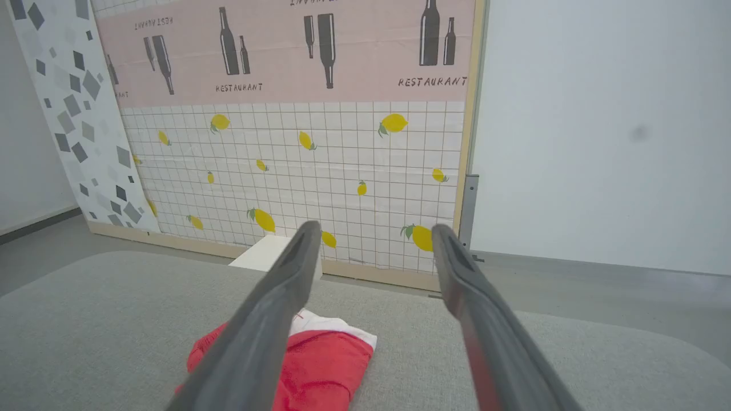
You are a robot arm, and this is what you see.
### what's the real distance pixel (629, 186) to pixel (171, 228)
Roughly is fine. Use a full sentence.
Pixel (171, 228) lies at a distance from pixel (629, 186) of about 67 inches.

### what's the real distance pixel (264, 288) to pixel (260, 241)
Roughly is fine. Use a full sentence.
Pixel (260, 241) lies at a distance from pixel (264, 288) of about 40 inches.

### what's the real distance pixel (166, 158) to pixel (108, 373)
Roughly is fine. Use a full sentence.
Pixel (108, 373) lies at a distance from pixel (166, 158) of about 39 inches.

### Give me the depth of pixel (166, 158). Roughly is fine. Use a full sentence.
Pixel (166, 158) has a depth from the camera of 42 inches.

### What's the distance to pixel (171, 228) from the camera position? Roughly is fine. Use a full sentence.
Along the camera's viewing axis, pixel (171, 228) is 48 inches out.

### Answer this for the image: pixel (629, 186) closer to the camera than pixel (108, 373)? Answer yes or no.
No.

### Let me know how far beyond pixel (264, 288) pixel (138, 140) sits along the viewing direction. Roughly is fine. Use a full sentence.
Relative to the camera, pixel (138, 140) is deeper than pixel (264, 288) by 39 inches.

